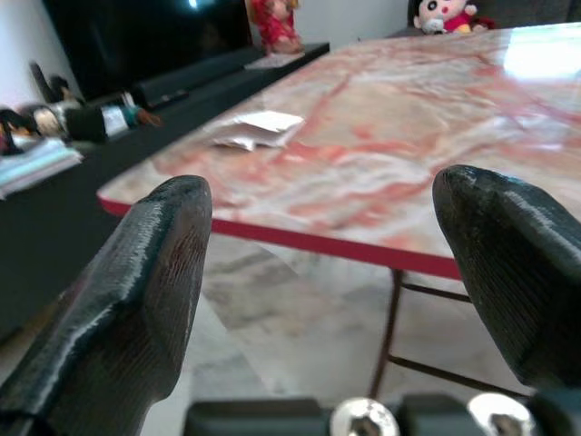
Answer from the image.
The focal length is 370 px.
1. depth from camera for the spot at (178,153)
Report lengths in centimeters. Return JSON.
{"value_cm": 46.4}
2. Range to the paper at (259,126) in centimeters? Return JSON.
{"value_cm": 43.6}
3. The paper at (259,126) to the spot at (44,111), how far in centimeters? Return JSON.
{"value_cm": 108.6}
4. Order the spot at (281,388) and the spot at (359,222) by distance to the camera: which is closest? Return JSON.
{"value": "spot at (359,222)"}
5. Does the camera see the spot at (44,111) from a shorter distance than the spot at (259,129)? Return JSON.
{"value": false}
